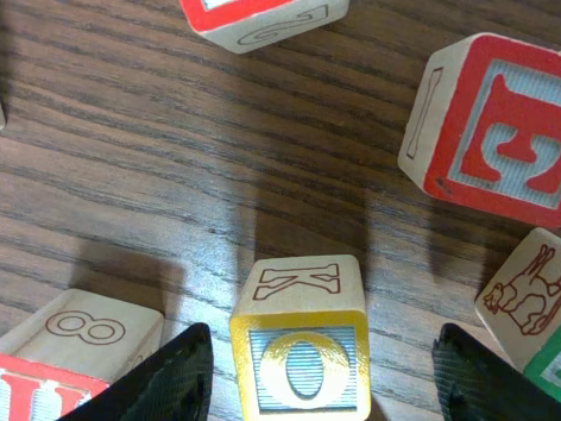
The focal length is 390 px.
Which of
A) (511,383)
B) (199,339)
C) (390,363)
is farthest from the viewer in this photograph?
(390,363)

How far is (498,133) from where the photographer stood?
6.6cm

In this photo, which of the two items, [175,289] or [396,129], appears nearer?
[396,129]

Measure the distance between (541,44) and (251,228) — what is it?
0.087m

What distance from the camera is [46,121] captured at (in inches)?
4.22

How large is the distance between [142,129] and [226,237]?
0.036 m

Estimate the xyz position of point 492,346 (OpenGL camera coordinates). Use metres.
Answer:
(0.064, -0.041, -0.110)

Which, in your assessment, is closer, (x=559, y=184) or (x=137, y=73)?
(x=559, y=184)

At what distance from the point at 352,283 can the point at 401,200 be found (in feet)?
0.091

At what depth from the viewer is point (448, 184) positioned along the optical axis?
0.069m

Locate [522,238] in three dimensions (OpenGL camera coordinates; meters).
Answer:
(0.066, -0.008, -0.099)

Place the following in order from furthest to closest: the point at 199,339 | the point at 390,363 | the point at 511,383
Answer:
1. the point at 390,363
2. the point at 199,339
3. the point at 511,383

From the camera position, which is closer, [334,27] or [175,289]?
[334,27]

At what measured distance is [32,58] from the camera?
10.3 cm

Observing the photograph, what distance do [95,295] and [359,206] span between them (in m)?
0.081

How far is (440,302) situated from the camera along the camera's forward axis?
108mm

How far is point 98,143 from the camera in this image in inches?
4.22

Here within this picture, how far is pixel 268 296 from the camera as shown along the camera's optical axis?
3.45 inches

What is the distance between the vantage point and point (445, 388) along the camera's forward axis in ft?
0.263

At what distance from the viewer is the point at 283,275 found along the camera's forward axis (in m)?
0.097

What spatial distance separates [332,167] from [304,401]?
5.6cm

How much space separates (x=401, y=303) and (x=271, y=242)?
0.136 feet

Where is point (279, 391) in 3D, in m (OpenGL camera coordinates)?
(0.000, -0.040, -0.085)
